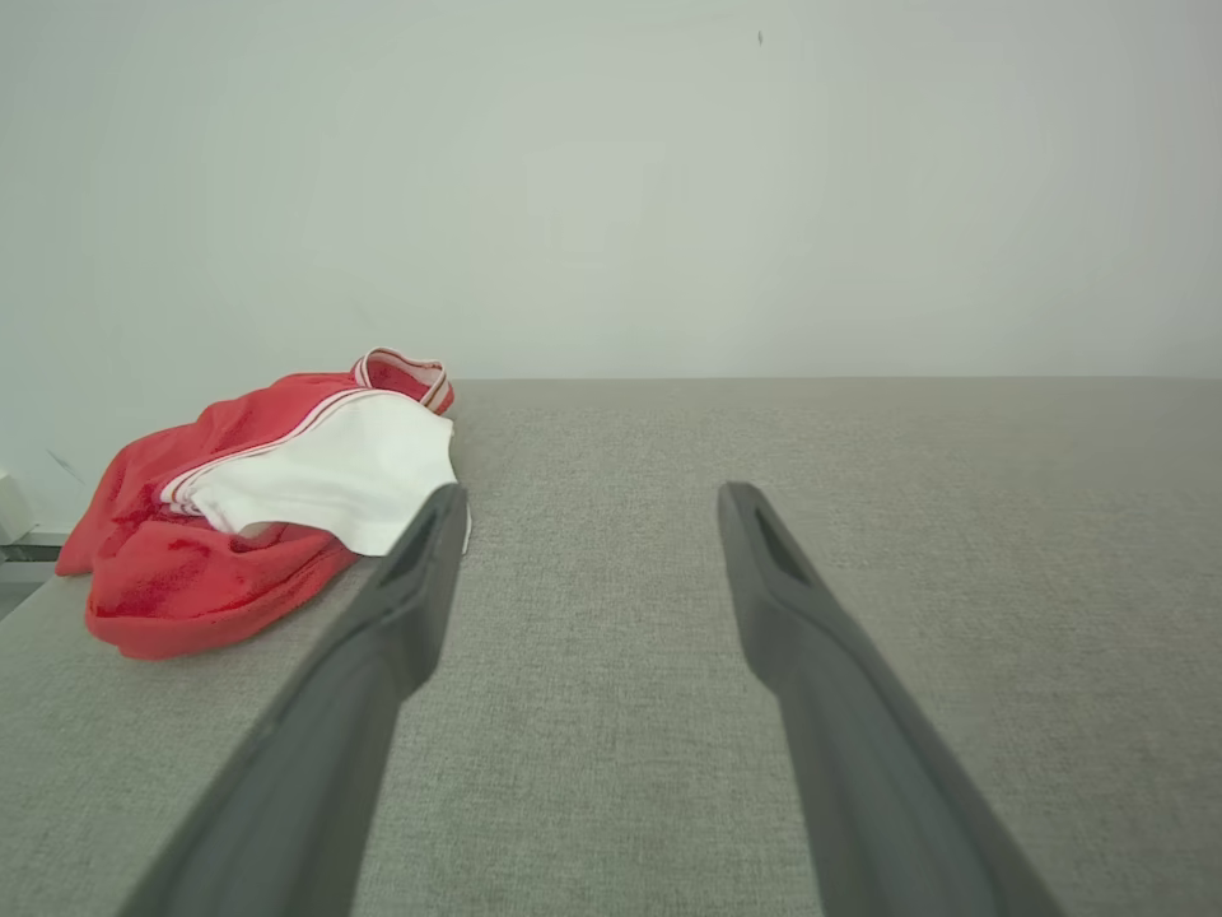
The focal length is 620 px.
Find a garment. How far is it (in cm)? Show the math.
Pixel: (275, 488)
Edges: (91, 585), (447, 420)
Apparent size = √((447 − 91)² + (585 − 420)²) = 392 px
Physical size ≈ 16.7 cm
Depth = focal length × physical size ÷ apparent size = 620 × 16.7 ÷ 392 = 26.4 cm
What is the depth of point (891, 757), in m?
0.063
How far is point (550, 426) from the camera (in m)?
0.401
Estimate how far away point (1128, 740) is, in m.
0.198
